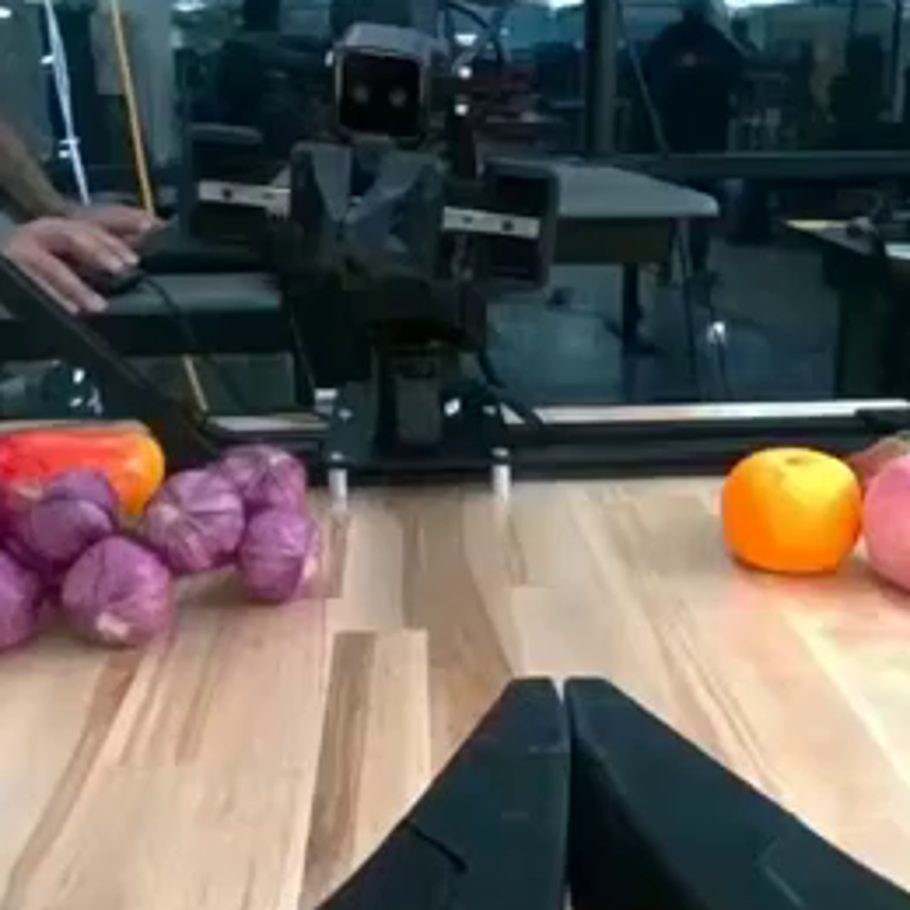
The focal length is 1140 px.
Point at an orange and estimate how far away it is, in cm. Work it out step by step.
Location: (789, 488)
Edge pixels: (722, 511), (859, 511)
Size in pixels = 859 - 722 = 137 px
Real size: about 7.1 cm
Depth = focal length * real size / size in pixels = 1140 * 7.1 / 137 = 59.1 cm
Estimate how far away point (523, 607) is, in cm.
57.6
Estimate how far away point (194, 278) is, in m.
1.168
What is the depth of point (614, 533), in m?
0.674
